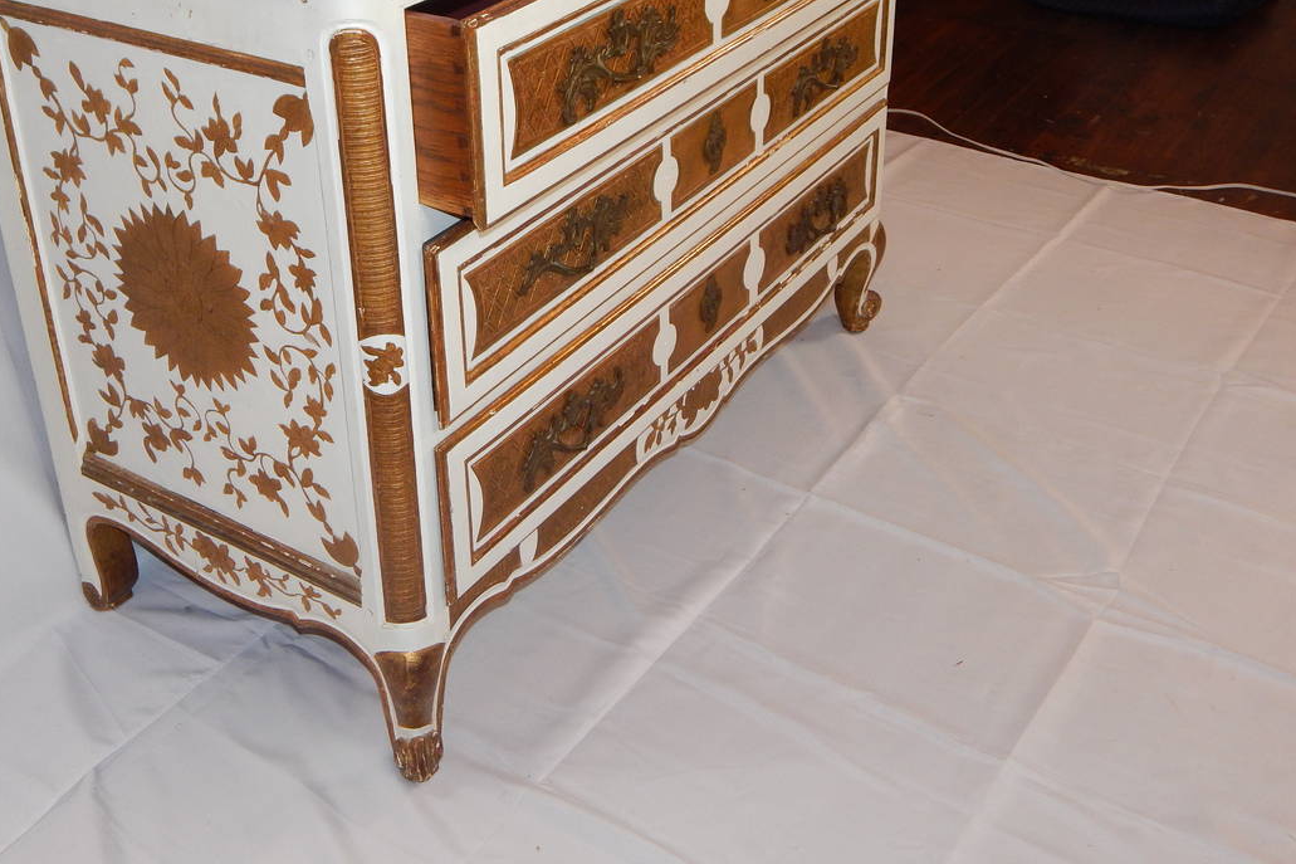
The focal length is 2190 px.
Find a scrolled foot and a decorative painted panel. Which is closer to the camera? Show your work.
Scrolled foot: pixel (857, 287), depth ≈ 344.8 cm
Decorative painted panel: pixel (184, 282), depth ≈ 248.6 cm
Comparison: 248.6 < 344.8
Closer: decorative painted panel
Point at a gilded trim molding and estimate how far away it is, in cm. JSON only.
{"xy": [377, 316], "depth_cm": 231.8}
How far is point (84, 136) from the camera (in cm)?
247.2
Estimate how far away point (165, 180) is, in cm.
241.8
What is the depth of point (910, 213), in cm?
392.7
